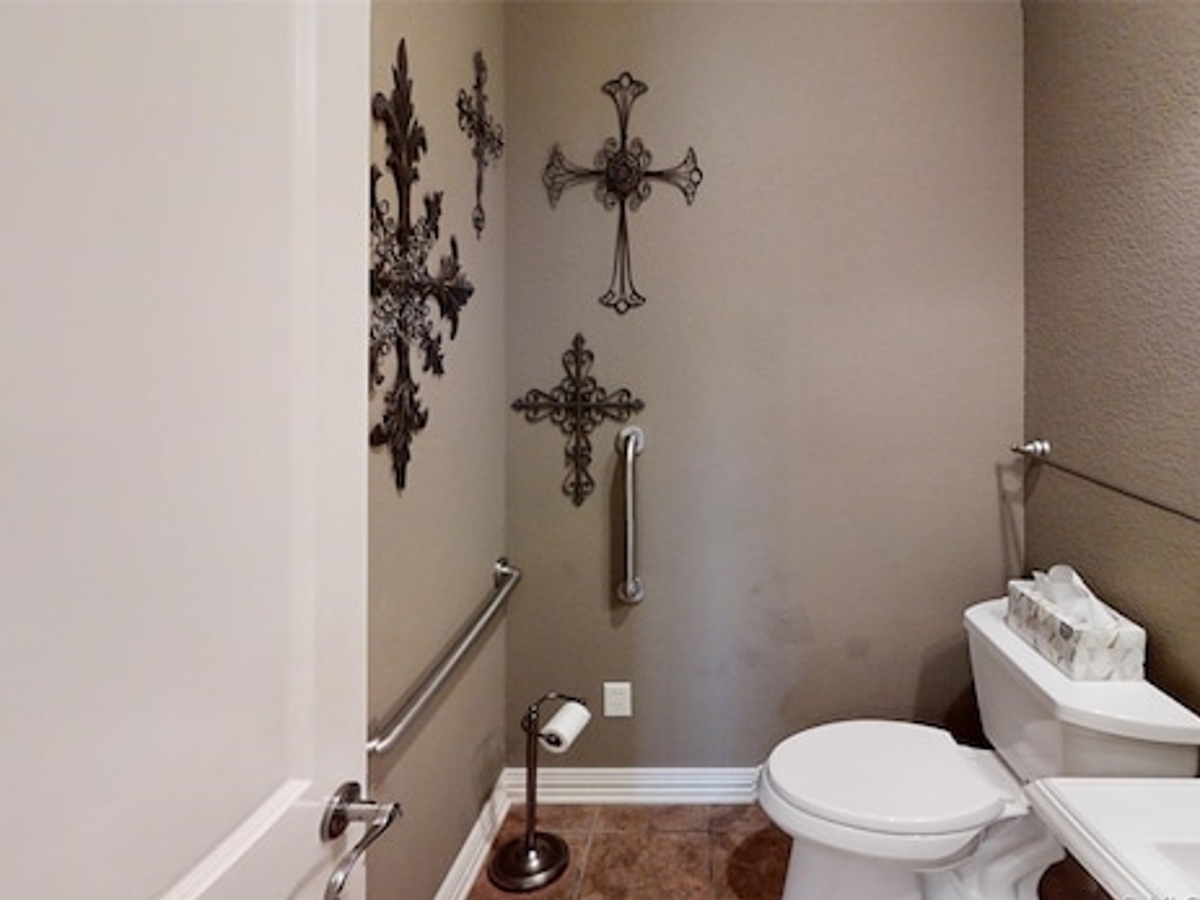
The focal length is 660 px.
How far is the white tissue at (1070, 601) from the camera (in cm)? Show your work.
Edge pixels: (1052, 566), (1112, 630)
True size ~ 18.4 cm
Size in pixels = sqrt((1112 - 1052)**2 + (630 - 566)**2) = 88 px
Distance = focal length * true size / size in pixels = 660 * 18.4 / 88 = 138.0 cm
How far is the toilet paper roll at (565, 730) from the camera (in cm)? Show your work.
Edge pixels: (583, 703), (545, 749)
True size ~ 15.3 cm
Size in pixels = sqrt((583 - 545)**2 + (749 - 703)**2) = 60 px
Distance = focal length * true size / size in pixels = 660 * 15.3 / 60 = 168.3 cm
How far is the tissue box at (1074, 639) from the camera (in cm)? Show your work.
Edge pixels: (1003, 617), (1145, 654)
True size ~ 28.1 cm
Size in pixels = sqrt((1145 - 1003)**2 + (654 - 617)**2) = 147 px
Distance = focal length * true size / size in pixels = 660 * 28.1 / 147 = 126.2 cm
